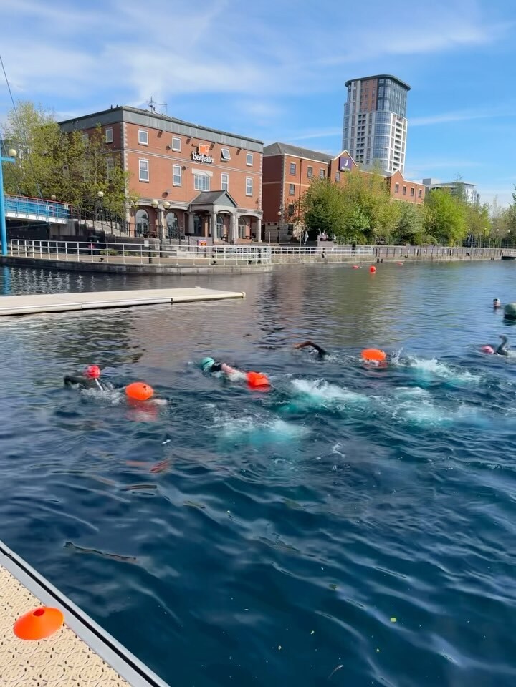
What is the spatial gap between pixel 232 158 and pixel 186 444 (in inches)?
2206

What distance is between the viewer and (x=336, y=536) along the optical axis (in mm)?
4758

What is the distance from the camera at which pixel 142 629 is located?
11.8 ft

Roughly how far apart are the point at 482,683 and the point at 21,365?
368 inches

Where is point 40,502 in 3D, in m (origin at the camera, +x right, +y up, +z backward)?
(-2.11, -1.55, -5.21)

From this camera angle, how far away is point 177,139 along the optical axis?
173ft

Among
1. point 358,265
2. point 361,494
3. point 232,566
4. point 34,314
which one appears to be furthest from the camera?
point 358,265

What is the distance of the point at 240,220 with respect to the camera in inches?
2399

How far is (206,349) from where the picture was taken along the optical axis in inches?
471

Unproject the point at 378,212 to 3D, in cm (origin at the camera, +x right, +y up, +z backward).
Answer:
(1518, 1664, -6788)

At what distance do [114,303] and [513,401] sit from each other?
42.8ft

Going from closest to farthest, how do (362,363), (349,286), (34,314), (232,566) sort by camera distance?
(232,566)
(362,363)
(34,314)
(349,286)

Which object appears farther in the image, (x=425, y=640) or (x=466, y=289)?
(x=466, y=289)

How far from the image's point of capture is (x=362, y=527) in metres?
4.91

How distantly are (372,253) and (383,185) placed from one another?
66.4 ft

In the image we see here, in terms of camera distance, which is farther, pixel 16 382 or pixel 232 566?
pixel 16 382

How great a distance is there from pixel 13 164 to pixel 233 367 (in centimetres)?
4764

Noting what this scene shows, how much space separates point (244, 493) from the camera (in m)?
5.51

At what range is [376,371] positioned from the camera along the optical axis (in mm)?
10422

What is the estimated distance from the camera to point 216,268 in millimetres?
34281

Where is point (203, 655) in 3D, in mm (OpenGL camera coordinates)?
(-344, -1984, -3410)

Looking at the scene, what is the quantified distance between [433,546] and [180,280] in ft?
85.9
